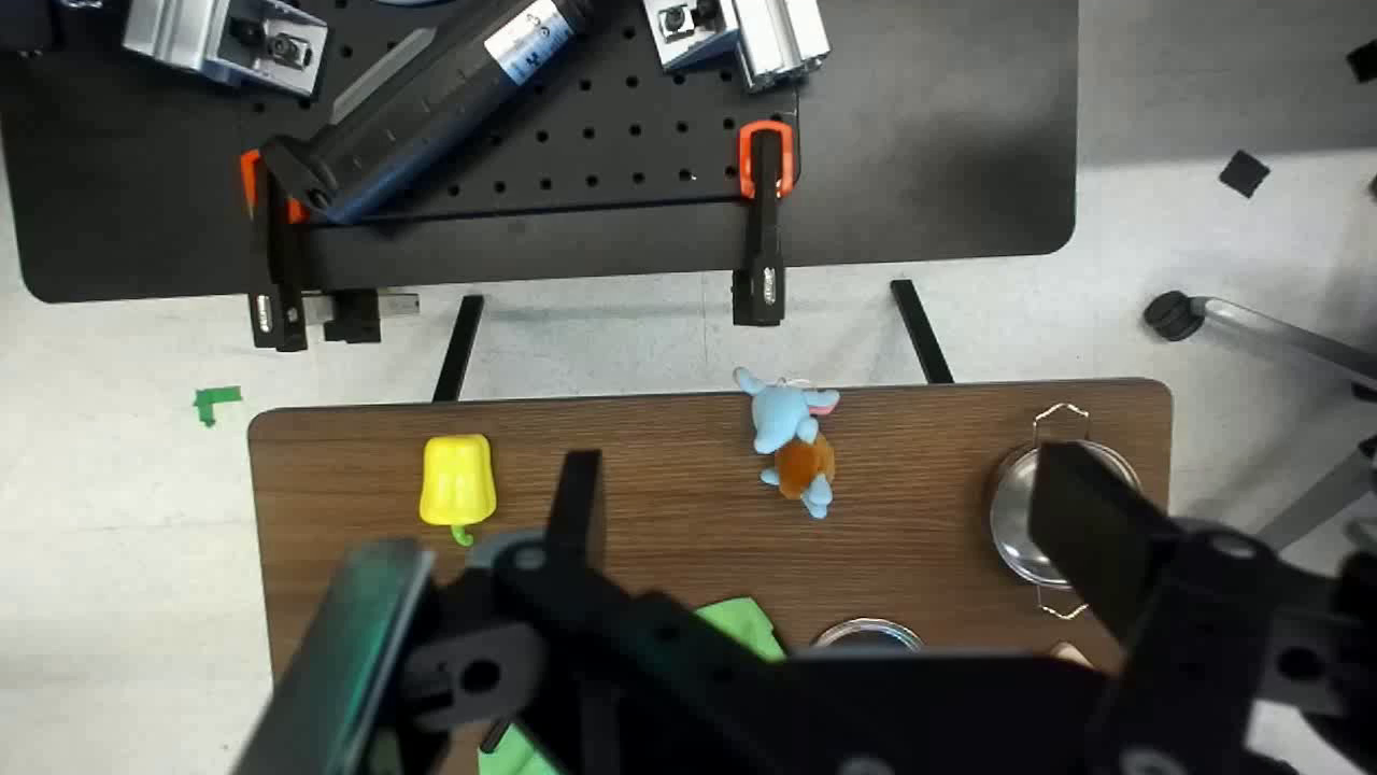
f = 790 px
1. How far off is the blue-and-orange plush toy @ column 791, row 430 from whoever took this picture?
approx. 521 millimetres
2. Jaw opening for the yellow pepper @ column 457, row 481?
approx. 49 millimetres
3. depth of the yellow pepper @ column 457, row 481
approx. 518 millimetres
